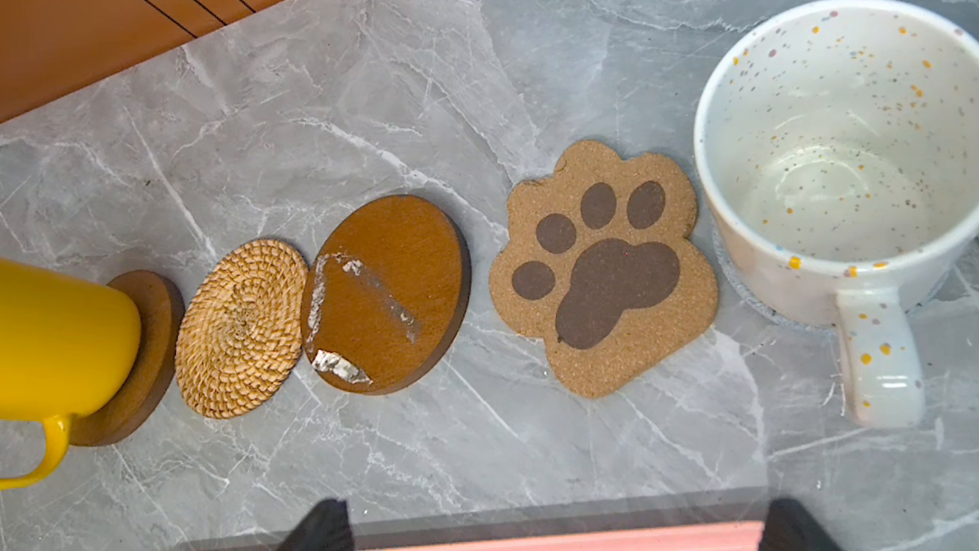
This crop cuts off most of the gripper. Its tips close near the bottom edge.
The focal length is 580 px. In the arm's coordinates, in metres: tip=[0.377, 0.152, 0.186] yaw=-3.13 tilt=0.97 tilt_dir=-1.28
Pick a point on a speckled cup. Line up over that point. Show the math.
Speckled cup: pixel (856, 164)
Where the gripper would land: (714, 505)
Offset right in the picture ≈ 0.079 m
Offset up in the picture ≈ 0.127 m
Picture right, in the arm's axes = (cos(yaw), sin(yaw)) = (cos(-3.13), sin(-3.13)) = (-1.000, -0.012)
Picture up, in the arm's axes = (-sin(yaw), cos(yaw)) = (0.012, -1.000)
Move = offset right × picture right + offset up × picture up = 0.079 × (-1.000, -0.012) + 0.127 × (0.012, -1.000) = (-0.077, -0.128) m
Target = tip + move = (0.377, 0.152) + (-0.077, -0.128) = (0.300, 0.024) m
Length of the move = √((-0.077)² + (-0.128)²) = 0.149 m
Lined up before moving (within 0.02 m)? 0.149 ≥ 0.02, so no
